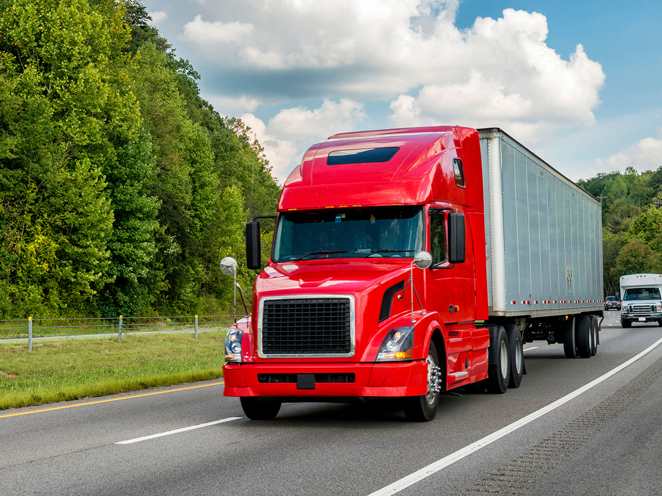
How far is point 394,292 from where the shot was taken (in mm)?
10468

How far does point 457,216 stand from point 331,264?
1.96 meters

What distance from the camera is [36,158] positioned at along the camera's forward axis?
138 feet

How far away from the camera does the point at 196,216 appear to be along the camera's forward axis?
211 feet

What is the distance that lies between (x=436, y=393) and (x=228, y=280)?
5756cm

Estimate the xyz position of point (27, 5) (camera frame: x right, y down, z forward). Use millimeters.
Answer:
(-15115, -12081, 42946)

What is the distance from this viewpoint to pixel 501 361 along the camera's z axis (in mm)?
14293

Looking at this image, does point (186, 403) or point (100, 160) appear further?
point (100, 160)

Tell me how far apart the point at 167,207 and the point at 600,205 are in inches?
1333

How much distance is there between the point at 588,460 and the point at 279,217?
5.35 meters

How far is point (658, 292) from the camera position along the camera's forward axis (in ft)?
163

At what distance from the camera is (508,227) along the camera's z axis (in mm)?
14866

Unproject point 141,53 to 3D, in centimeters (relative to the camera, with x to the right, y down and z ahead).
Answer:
(-1354, -1390, 6181)

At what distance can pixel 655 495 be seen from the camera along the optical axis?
6782 millimetres

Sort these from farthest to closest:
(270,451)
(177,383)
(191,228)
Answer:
(191,228) > (177,383) > (270,451)

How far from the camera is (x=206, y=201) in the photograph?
65.8 meters

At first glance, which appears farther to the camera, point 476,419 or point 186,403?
point 186,403

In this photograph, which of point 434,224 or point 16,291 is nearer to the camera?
point 434,224

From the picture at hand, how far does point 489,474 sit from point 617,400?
251 inches

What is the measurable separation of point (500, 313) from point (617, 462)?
6.16 m

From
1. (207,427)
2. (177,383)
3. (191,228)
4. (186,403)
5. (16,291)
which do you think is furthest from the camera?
(191,228)

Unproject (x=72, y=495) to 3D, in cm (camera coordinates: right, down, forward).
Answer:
(-203, 194, 663)

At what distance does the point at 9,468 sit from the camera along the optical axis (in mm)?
7775
